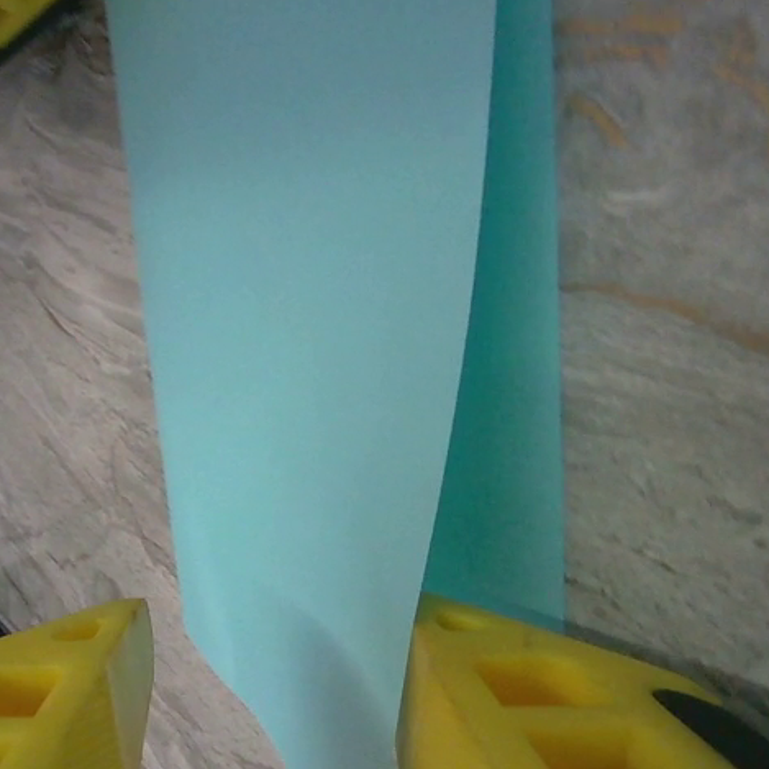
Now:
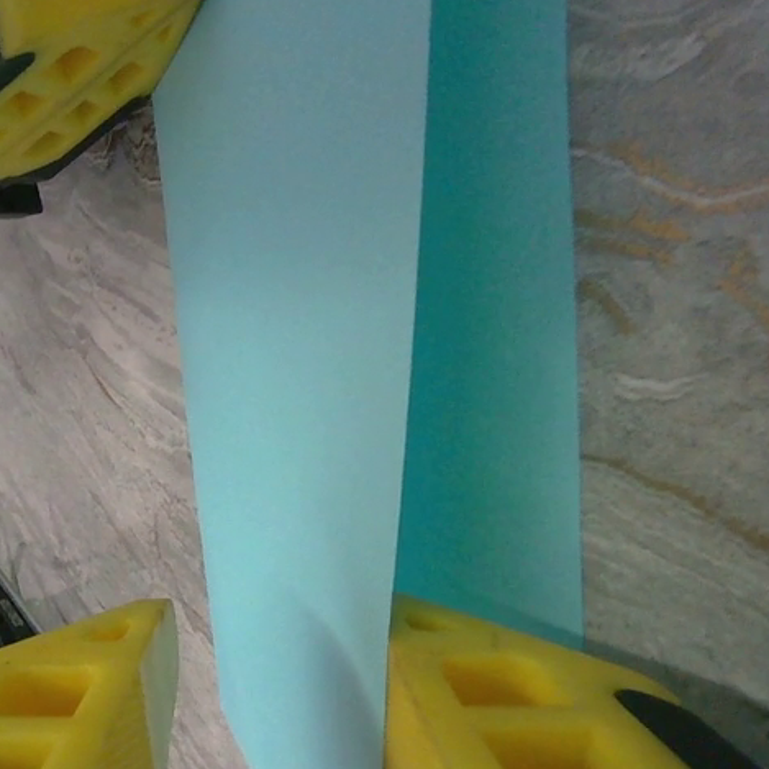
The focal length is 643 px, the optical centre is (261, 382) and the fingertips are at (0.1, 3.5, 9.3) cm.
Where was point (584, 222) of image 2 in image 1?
[575, 32]
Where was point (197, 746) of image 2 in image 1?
[159, 690]
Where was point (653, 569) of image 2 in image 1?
[642, 394]
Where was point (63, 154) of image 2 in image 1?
[8, 42]
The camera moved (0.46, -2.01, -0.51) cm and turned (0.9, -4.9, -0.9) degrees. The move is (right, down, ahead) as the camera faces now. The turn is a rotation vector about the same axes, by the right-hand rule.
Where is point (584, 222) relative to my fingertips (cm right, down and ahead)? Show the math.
Match in image 1: (575, 32)
Lens distortion: small
Without the rotation = (575, 32) rotated by (-0.9, 4.9, 0.9) degrees = (649, 34)
Parallax in y = 34 - 222 = -188 px
Pixels from centre = 34 - 382 = -348 px
Depth = (focal length * move down - pixels from centre * move ahead) / parallax = (643 * (-2.01) - (-348) * (-0.51)) / (-188) = (-1292.43 - 177.48) / (-188) = -1469.91 / (-188) = 7.8 cm
Right of the camera = (x - centre x) * depth / focal length = (584 - 261) * 7.8 / 643 = 3.9 cm
Down from the camera = (y - centre y) * depth / focal length = (222 - 382) * 7.8 / 643 = -1.9 cm
Offset = (right, down, depth) - fingertips = (3.9, -1.9, 7.8) - (0.1, 3.5, 9.3) = (3.8, -5.4, -1.5) cm
Between the fingers? no
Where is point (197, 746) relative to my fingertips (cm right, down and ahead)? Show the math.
Match in image 1: (159, 690)
Lens distortion: small
Without the rotation = (159, 690) rotated by (-0.9, 4.9, 0.9) degrees = (209, 698)
Parallax in y = 698 - 746 = -48 px
Pixels from centre = 698 - 382 = 316 px
Depth = (focal length * move down - pixels from centre * move ahead) / parallax = (643 * (-2.01) - 316 * (-0.51)) / (-48) = (-1292.43 - (-161.16)) / (-48) = -1131.27 / (-48) = 23.6 cm
Right of the camera ≈ -2.4 cm
Down from the camera ≈ 13.6 cm
Offset = (right, down, depth) - fingertips = (-2.4, 13.6, 23.6) - (0.1, 3.5, 9.3) = (-2.5, 10.1, 14.3) cm
Between the fingers? no
